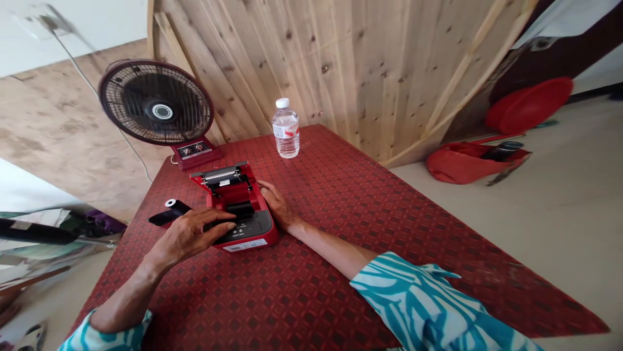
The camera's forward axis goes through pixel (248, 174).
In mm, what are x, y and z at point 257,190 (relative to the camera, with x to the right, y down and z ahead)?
(20, 46, 331)

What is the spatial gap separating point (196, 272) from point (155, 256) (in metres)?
0.15

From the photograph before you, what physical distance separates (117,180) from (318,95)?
4.177ft

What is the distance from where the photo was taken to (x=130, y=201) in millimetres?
1122

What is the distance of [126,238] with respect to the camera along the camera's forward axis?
408mm

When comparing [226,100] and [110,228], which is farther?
[110,228]

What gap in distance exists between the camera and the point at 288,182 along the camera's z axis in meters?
0.44

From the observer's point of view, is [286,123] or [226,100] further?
[226,100]

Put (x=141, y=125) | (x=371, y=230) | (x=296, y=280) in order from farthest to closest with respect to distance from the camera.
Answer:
1. (x=141, y=125)
2. (x=371, y=230)
3. (x=296, y=280)

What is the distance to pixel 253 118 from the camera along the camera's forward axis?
757 millimetres

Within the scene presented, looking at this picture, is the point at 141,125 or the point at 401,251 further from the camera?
the point at 141,125

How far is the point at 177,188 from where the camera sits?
527mm

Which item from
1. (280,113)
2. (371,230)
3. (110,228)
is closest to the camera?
(371,230)

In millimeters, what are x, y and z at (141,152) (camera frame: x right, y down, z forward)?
(-566, -148, 831)

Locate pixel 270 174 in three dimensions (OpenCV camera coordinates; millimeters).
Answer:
(70, 4, 479)

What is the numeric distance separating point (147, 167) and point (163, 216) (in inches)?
26.35

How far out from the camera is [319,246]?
26.4 cm

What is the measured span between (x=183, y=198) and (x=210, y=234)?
0.29 m

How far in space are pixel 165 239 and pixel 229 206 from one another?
6.19 inches

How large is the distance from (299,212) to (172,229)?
0.871 feet

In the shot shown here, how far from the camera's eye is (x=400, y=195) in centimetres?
34.2

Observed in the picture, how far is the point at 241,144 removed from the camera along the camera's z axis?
26.20 inches

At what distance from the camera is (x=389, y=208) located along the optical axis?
0.33 meters
